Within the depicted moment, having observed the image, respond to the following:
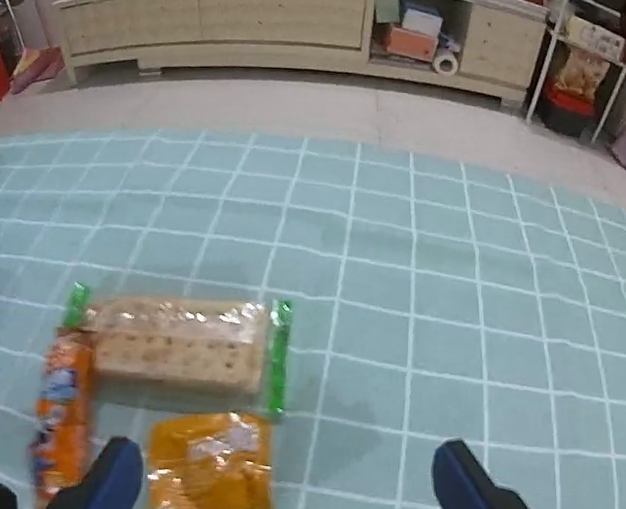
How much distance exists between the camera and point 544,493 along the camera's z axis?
0.582ft

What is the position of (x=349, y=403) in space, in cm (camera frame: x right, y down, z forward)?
(1.9, 7.4, 21.0)

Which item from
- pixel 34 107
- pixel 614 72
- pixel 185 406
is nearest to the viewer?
pixel 185 406

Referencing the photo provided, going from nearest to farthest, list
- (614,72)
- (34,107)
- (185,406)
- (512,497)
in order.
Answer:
(512,497)
(185,406)
(614,72)
(34,107)

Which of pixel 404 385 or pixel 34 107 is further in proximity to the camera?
pixel 34 107

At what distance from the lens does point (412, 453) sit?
0.633ft

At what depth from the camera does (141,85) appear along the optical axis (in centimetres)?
140.9

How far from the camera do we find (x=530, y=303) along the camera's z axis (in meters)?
0.263

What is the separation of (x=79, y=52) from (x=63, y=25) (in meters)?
0.133

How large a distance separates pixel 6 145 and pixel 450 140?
114.4 cm

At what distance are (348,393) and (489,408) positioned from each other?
0.260ft

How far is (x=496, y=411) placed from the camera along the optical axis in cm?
20.9

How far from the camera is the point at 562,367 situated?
0.231 meters

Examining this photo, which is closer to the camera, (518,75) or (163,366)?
(163,366)

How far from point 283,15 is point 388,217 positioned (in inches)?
49.05

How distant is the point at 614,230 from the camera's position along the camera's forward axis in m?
0.328

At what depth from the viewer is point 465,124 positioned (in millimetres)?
1300

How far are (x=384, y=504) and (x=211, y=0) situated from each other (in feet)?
4.863

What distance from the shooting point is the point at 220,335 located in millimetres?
221

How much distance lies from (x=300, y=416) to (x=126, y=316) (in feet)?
0.363

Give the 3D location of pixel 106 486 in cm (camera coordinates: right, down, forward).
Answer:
(-4.5, 4.9, 7.7)

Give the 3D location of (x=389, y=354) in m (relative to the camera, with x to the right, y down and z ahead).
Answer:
(0.042, 0.054, 0.231)

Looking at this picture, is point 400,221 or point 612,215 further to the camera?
point 612,215
